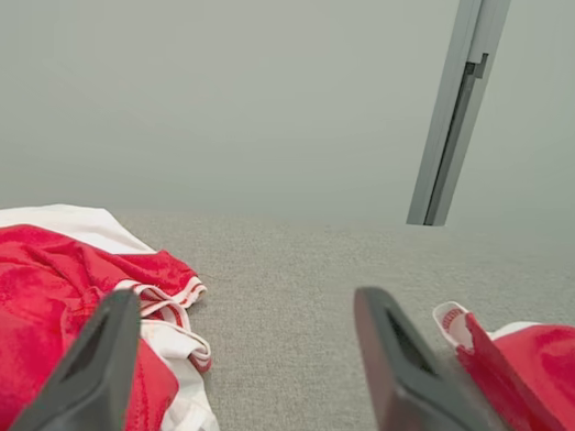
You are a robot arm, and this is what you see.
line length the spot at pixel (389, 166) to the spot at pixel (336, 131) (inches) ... 3.8
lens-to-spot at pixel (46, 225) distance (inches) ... 14.5
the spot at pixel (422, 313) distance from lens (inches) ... 14.0
